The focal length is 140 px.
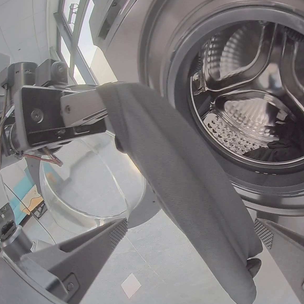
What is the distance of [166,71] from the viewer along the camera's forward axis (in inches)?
8.71

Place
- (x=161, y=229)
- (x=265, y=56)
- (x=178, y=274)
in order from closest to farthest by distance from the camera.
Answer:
(x=265, y=56) < (x=178, y=274) < (x=161, y=229)

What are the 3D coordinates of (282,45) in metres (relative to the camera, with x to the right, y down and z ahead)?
(0.317, -0.289, 0.188)

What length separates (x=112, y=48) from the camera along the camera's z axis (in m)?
0.274

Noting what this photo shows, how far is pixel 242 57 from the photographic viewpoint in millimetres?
307

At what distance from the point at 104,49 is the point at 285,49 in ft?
1.549

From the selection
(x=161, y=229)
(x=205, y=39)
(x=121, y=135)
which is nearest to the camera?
(x=121, y=135)

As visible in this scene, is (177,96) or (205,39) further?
(177,96)

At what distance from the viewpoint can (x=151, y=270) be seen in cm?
49.7

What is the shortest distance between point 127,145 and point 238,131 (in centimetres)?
52.4

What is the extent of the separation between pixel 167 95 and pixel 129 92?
6.80 inches

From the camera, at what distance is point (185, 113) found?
288 millimetres

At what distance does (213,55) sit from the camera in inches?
14.69

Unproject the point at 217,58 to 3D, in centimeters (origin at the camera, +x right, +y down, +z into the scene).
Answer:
(20.8, -32.8, 37.4)

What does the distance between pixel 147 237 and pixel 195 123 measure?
0.645m

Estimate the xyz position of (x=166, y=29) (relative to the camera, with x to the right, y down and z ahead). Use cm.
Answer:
(1.0, -18.5, 16.4)

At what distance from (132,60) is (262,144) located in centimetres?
47.2

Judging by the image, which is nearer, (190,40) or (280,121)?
(190,40)

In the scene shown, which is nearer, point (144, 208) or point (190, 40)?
point (190, 40)

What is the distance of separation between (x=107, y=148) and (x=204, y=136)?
9.19 inches

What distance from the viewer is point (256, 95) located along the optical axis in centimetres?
33.5

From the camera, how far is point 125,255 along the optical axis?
2.099ft

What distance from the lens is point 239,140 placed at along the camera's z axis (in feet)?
1.463
